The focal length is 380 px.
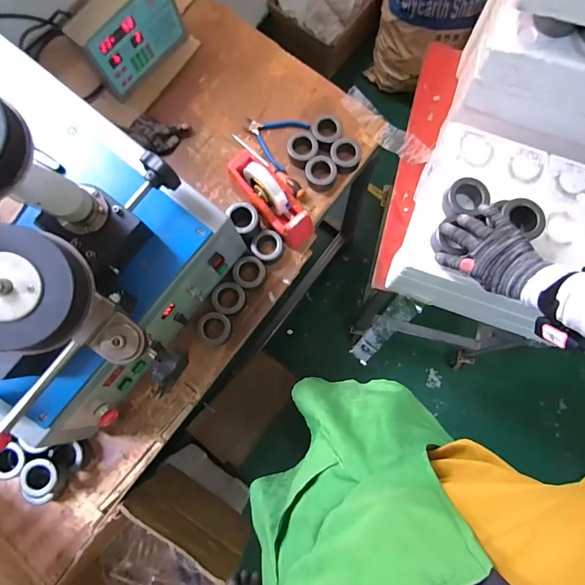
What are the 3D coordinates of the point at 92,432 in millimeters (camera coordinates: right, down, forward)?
(-379, 272, 726)

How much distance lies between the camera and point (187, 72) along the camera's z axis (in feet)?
3.190

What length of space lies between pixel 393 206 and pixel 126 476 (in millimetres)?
787

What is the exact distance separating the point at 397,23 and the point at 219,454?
1.644 meters

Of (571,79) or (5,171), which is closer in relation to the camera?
(5,171)

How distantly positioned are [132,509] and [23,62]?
2.744 ft

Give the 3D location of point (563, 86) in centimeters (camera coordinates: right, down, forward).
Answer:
(43.0, -32.0, 59.7)

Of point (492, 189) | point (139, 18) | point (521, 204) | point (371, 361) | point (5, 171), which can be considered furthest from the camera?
point (371, 361)

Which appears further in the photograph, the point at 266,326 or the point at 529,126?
the point at 266,326

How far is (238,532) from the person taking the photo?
2.897ft

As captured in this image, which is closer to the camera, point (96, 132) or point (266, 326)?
point (96, 132)

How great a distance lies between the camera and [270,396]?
1391mm

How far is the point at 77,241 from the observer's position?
0.585 meters

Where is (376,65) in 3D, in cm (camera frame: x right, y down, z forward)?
(34.5, -89.4, 157.4)

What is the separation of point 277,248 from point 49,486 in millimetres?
623

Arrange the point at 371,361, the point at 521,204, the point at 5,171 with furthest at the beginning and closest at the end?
the point at 371,361
the point at 521,204
the point at 5,171

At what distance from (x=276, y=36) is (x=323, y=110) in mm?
899

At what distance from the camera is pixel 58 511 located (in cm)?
73.5

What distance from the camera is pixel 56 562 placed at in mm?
715

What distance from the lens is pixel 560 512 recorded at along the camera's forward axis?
0.657ft

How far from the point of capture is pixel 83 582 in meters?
0.894

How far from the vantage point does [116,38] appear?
84.5cm
